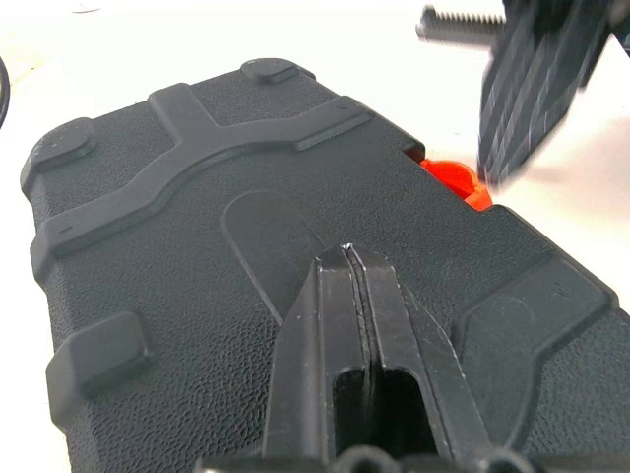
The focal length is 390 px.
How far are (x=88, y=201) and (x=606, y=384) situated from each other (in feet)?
0.552

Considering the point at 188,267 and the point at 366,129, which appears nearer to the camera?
the point at 188,267

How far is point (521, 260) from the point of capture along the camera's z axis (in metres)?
0.113

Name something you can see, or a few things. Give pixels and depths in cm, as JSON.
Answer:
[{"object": "ribbed lid", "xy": [197, 197], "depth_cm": 13.9}]

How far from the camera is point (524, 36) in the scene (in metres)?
0.125

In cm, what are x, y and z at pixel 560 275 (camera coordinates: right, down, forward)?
(7.0, 1.0, 10.9)

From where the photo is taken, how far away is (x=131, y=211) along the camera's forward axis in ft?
0.438

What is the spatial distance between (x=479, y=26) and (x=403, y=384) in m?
0.168

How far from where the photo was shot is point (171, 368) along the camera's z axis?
10.0cm

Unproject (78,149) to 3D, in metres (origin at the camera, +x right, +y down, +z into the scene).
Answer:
(-0.096, -0.037, 0.159)

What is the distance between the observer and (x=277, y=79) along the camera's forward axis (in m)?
0.181

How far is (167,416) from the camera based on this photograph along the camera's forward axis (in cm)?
9.3

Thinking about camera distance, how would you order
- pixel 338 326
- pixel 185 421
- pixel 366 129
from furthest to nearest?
pixel 366 129
pixel 185 421
pixel 338 326

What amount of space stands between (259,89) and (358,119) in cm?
5.2

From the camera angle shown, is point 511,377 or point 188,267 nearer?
point 511,377

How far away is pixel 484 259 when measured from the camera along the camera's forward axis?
114mm

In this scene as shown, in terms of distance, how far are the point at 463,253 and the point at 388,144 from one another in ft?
0.181

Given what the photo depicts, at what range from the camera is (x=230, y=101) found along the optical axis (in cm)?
17.4
